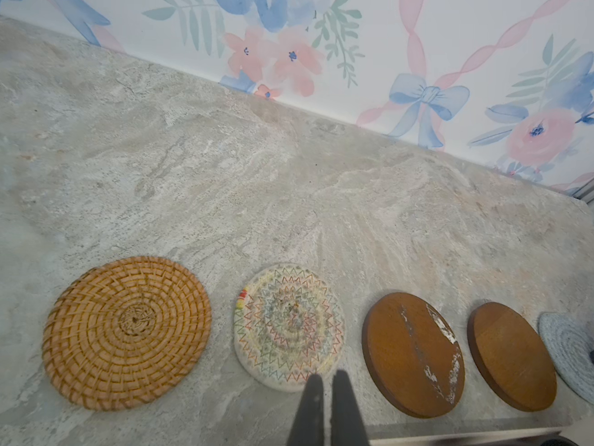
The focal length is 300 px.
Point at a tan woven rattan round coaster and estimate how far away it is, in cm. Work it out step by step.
Position in the image: (129, 322)
Endpoints: (104, 265), (148, 401)
Apparent size = sqrt((148 - 104)^2 + (401 - 265)^2) = 143 px
True size: about 10.4 cm
Distance from the camera = focal length * true size / apparent size = 300 * 10.4 / 143 = 21.8 cm
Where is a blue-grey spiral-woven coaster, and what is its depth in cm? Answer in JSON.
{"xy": [568, 341], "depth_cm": 39.3}
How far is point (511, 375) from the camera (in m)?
0.32
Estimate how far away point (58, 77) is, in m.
0.34
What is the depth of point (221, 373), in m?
0.23
